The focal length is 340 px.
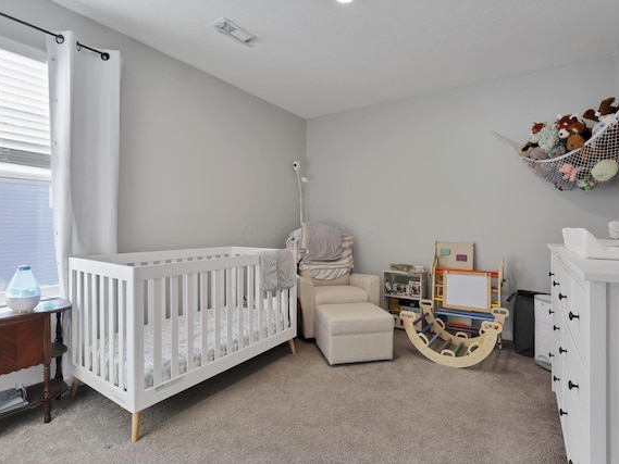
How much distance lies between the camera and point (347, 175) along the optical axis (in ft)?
12.4

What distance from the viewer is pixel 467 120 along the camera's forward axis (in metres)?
3.08

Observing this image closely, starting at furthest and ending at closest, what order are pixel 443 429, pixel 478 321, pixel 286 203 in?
1. pixel 286 203
2. pixel 478 321
3. pixel 443 429

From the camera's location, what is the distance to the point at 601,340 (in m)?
0.88

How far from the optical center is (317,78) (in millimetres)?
2927

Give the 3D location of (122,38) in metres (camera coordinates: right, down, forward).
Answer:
(-1.28, -1.32, 2.30)

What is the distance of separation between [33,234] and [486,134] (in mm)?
3465

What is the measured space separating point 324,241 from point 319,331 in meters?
0.97

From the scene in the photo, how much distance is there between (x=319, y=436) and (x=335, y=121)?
125 inches

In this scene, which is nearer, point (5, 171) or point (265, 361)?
point (5, 171)

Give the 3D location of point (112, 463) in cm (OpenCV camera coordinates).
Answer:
(-85, 100, 145)

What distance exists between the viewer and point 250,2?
75.7 inches

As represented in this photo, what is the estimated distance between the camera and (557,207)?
2733mm

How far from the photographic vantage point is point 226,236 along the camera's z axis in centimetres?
310

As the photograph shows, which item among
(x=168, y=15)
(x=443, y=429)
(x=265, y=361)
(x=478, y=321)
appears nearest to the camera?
(x=443, y=429)

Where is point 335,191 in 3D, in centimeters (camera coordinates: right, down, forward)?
(30, -46, 386)

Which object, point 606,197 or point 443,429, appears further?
point 606,197

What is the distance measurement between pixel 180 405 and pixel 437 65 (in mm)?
3001

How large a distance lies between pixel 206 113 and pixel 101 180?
1.10 m

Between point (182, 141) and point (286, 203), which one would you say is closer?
point (182, 141)

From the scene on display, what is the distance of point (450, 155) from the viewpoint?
125 inches

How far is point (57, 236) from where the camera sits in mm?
1963

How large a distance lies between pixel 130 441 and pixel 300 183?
9.78 feet
